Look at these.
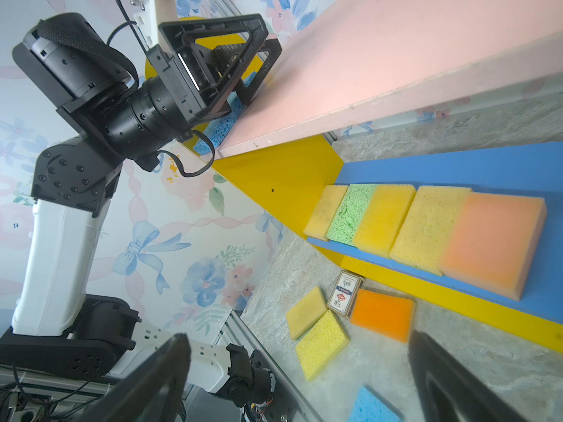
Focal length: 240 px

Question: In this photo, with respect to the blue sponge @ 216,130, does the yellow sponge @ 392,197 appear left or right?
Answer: right

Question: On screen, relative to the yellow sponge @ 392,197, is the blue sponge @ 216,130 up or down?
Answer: up

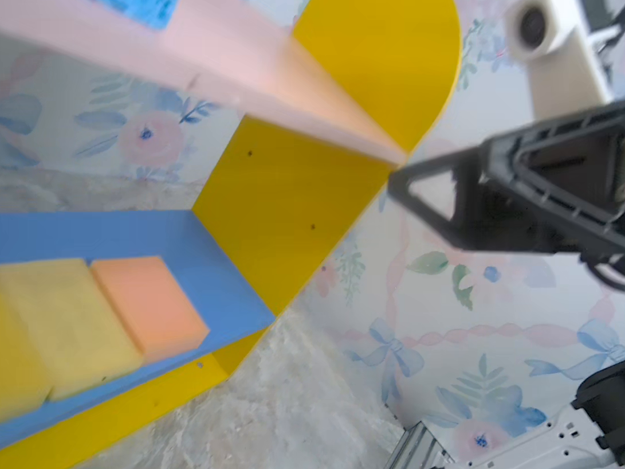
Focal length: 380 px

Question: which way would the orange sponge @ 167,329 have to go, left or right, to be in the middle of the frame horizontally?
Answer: right

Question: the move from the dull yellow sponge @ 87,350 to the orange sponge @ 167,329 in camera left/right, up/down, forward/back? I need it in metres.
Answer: 0.040 m right, 0.009 m up and 0.053 m forward

